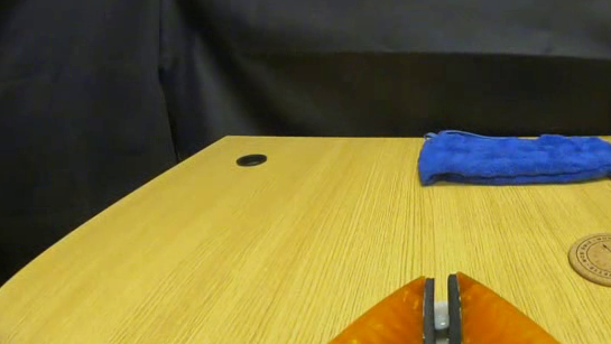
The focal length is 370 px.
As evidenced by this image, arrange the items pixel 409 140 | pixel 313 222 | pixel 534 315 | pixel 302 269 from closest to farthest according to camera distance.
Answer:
1. pixel 534 315
2. pixel 302 269
3. pixel 313 222
4. pixel 409 140

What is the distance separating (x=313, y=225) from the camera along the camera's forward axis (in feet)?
1.288

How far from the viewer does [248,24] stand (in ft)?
2.335

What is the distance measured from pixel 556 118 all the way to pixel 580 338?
524 mm

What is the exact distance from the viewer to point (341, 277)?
299mm

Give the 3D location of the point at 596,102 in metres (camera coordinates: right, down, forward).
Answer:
(0.517, -0.138, 0.476)

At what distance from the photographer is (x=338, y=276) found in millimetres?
301

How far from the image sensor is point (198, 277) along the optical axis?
31.8 cm

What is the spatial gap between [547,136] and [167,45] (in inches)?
34.40

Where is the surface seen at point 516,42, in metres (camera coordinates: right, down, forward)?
(0.351, -0.258, 0.500)

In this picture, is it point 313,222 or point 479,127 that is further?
point 479,127

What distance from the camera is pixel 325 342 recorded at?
0.748 ft

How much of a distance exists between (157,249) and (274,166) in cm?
27.1

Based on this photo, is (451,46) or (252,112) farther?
(252,112)

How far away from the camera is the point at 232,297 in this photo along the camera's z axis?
0.288 meters

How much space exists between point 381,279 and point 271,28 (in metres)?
0.609

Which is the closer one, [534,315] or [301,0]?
[534,315]

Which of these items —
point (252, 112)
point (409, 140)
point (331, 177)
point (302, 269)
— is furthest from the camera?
point (252, 112)

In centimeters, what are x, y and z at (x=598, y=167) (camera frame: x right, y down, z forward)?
(38.3, 0.3, 36.1)

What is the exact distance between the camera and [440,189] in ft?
1.414

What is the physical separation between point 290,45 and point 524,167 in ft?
1.685

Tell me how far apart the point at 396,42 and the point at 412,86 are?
10.0 centimetres

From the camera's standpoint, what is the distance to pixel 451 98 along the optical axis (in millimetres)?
597
